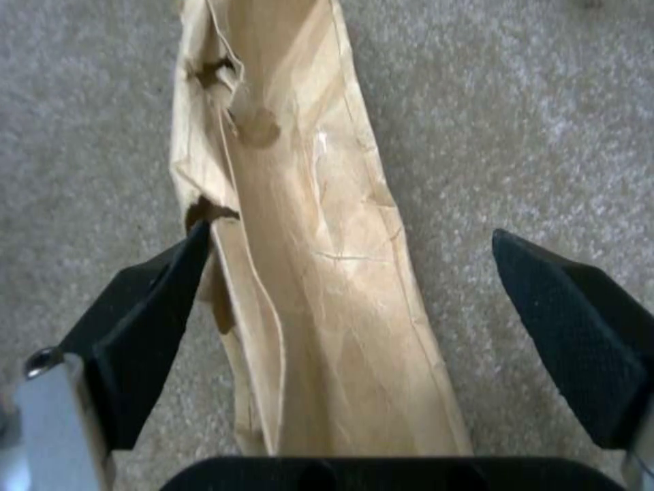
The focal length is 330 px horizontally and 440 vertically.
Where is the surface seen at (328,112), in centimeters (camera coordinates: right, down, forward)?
(0.0, -4.4, 14.7)

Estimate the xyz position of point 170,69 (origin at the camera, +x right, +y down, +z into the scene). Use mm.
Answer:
(-92, -78, 193)

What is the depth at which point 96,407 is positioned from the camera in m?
0.07

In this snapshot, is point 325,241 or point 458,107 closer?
point 325,241

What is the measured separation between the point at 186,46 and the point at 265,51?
35 millimetres

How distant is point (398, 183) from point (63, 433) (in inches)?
5.79

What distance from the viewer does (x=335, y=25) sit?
0.15 m

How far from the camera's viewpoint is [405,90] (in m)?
0.19

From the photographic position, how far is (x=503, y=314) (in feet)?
0.50

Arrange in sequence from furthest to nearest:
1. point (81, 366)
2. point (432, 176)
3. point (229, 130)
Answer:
point (432, 176)
point (229, 130)
point (81, 366)

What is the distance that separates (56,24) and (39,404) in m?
0.22

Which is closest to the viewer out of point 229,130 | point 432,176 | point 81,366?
point 81,366

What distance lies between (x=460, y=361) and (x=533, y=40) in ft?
0.53

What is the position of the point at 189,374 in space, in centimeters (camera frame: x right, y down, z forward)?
(-6.2, 4.3, 14.9)

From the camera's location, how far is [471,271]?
15.8 centimetres

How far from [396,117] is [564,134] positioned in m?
0.10

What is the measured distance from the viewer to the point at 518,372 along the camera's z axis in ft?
0.48

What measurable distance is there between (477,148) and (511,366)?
0.282ft

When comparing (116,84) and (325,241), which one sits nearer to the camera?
(325,241)

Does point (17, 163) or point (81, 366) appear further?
point (17, 163)

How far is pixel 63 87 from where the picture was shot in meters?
0.19

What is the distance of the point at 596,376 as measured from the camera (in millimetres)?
77

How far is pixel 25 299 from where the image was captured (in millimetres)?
153
